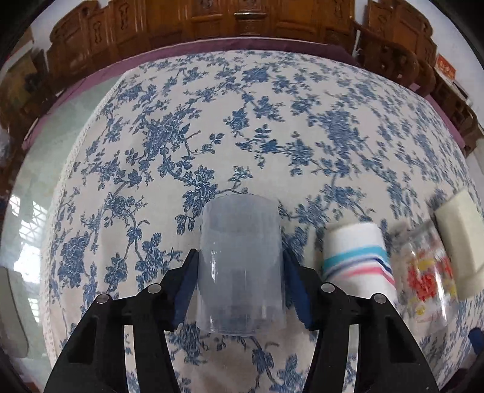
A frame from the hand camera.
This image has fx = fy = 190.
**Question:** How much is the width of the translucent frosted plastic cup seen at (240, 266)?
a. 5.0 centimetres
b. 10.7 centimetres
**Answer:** a

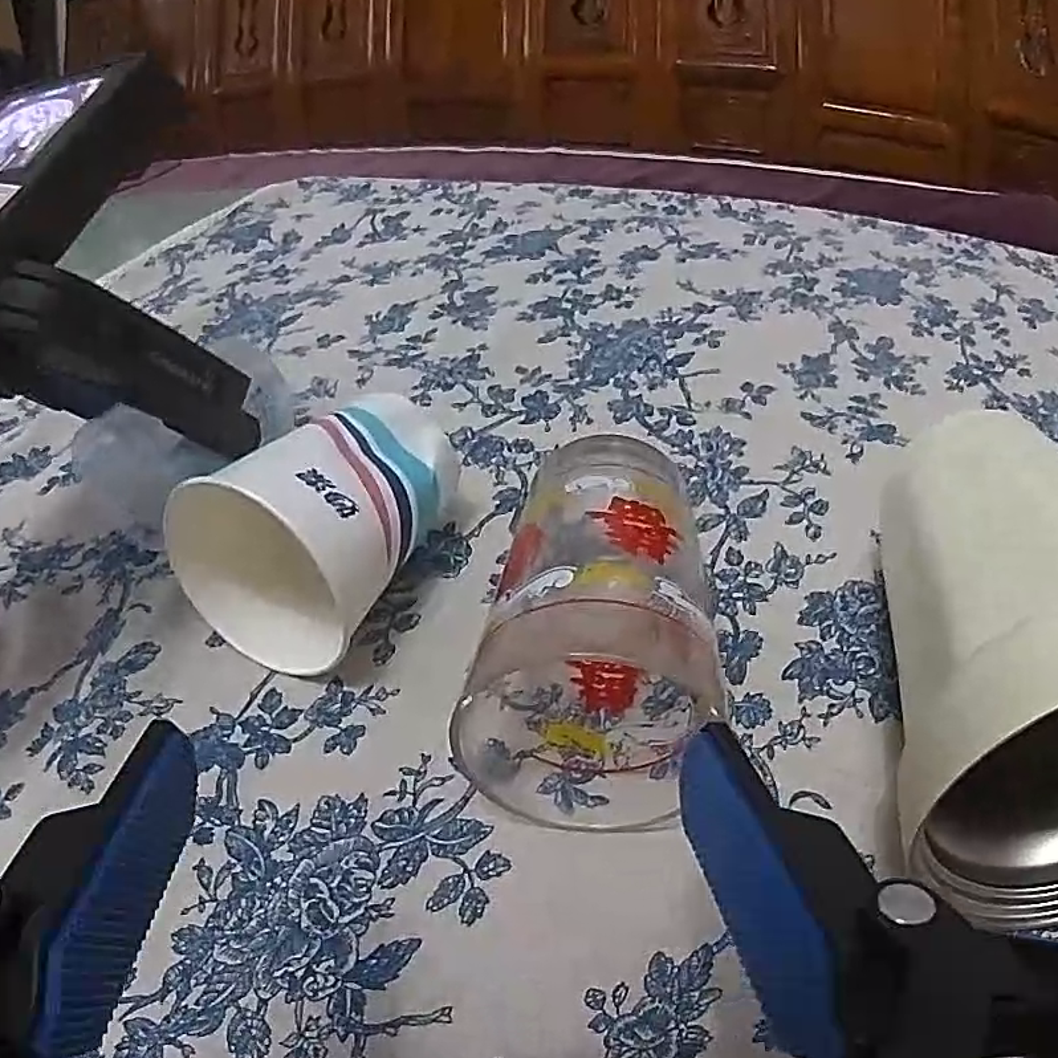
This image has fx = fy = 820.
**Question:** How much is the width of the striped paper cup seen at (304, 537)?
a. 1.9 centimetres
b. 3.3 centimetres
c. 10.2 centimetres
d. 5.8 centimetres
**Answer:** d

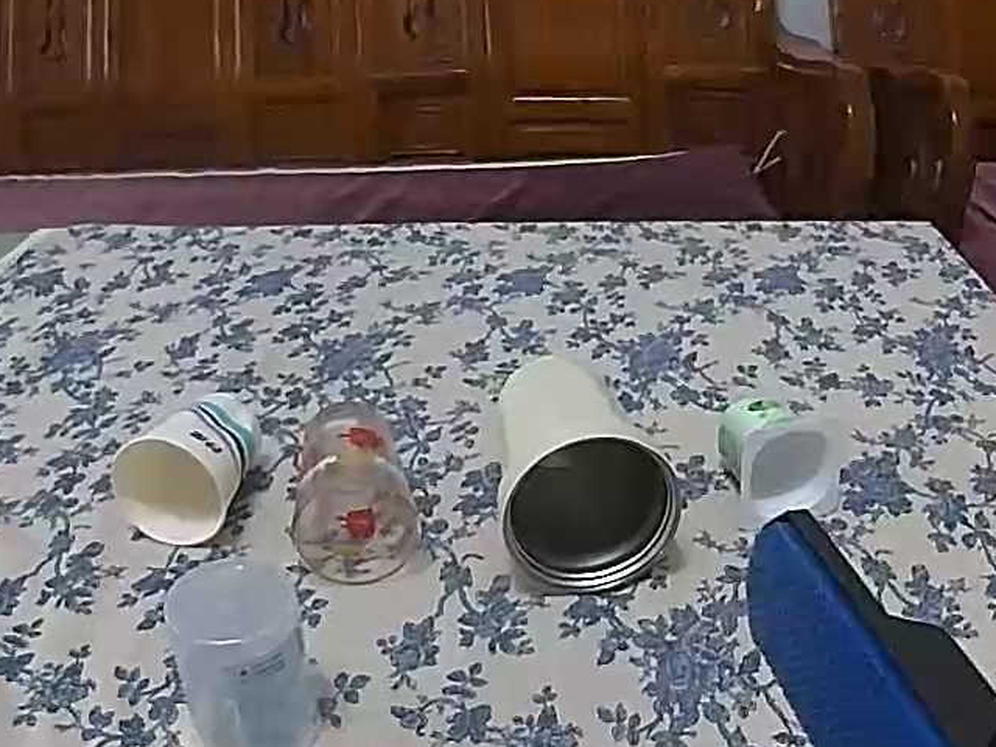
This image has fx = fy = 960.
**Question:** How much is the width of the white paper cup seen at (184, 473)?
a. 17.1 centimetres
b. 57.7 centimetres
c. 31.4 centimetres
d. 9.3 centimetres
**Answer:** d

